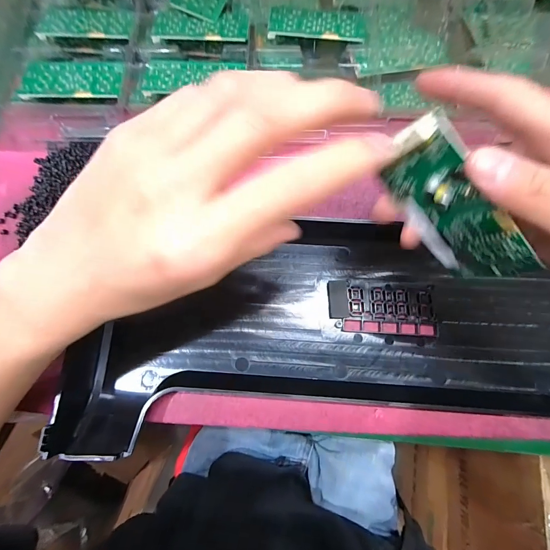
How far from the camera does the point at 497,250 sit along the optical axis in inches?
6.39

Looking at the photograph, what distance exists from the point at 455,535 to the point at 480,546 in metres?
0.104

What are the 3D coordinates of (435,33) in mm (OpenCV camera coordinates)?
(167, -251, 328)

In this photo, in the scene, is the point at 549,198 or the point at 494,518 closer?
the point at 549,198

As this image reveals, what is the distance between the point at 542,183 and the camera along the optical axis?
124 mm

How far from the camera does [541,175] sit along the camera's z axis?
0.124 metres

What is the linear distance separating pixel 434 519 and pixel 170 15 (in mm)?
1035

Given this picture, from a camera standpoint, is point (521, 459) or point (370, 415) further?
point (521, 459)

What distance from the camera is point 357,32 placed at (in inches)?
12.06

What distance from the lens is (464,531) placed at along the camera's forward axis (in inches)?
24.42

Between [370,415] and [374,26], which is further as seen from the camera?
[374,26]

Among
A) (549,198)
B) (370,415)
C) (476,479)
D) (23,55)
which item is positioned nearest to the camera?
(549,198)

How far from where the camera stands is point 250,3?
12.95 inches

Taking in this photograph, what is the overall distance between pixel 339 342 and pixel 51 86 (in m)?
0.353

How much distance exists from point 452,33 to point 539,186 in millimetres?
310

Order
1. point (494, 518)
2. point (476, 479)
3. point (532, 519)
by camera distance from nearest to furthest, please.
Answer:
point (532, 519) < point (494, 518) < point (476, 479)

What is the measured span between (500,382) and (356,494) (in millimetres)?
220

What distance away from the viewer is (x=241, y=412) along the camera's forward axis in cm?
25.6

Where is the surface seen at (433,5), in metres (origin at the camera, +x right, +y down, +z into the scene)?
(0.172, -0.294, 0.343)

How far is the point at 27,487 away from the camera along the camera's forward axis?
792 mm

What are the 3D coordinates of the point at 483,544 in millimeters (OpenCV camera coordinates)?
(368, 476, 564)

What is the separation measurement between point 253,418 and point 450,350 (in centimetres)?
17.1

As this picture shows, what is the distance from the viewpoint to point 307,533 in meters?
0.312
